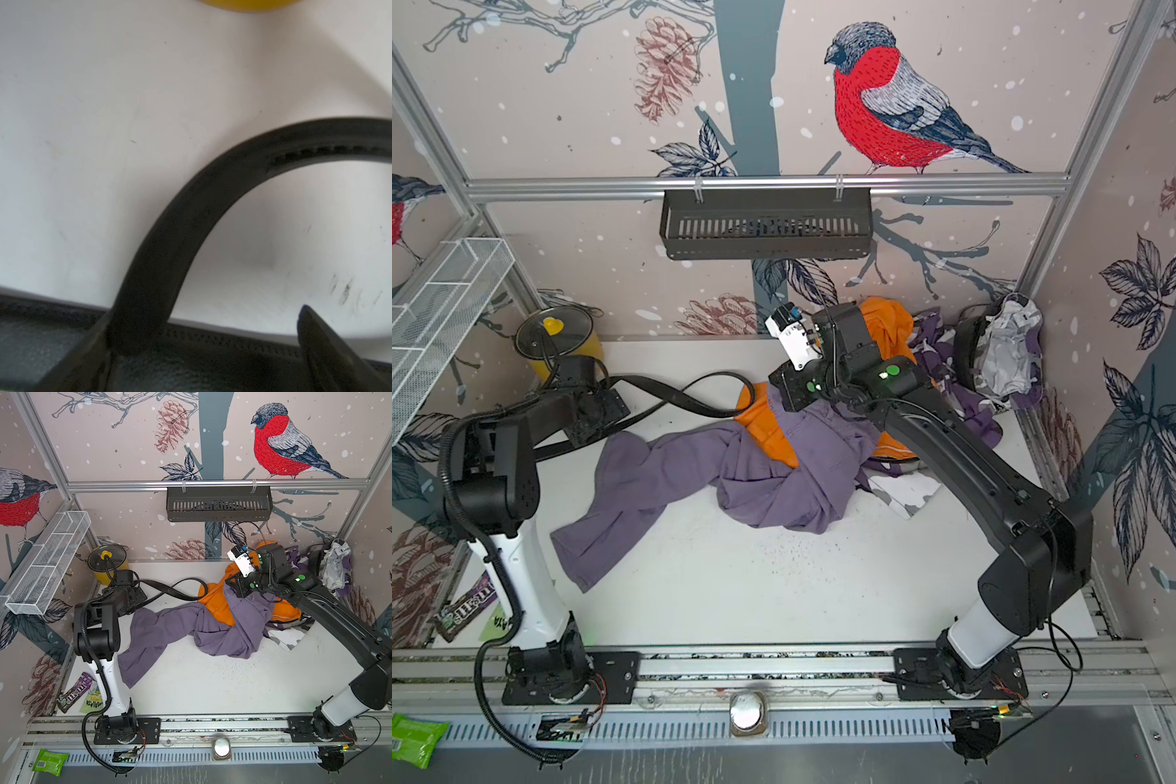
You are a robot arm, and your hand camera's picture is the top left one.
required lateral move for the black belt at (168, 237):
left
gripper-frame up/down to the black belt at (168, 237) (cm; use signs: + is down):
-2.6
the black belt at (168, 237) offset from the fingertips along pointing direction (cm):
1.8
